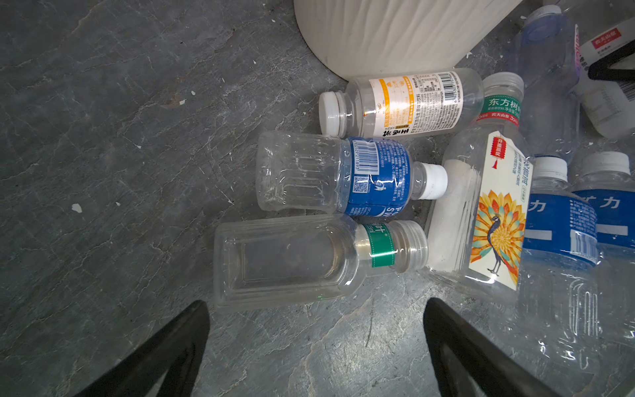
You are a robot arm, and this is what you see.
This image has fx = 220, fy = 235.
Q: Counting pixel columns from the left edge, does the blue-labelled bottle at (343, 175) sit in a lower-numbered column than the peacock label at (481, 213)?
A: Yes.
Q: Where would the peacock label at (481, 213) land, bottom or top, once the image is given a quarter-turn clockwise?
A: Bottom.
